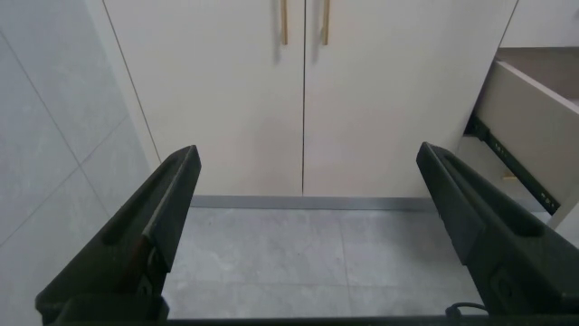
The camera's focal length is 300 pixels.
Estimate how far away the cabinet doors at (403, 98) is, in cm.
70.9
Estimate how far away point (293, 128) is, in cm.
76.7
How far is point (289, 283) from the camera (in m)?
0.822
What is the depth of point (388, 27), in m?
0.597
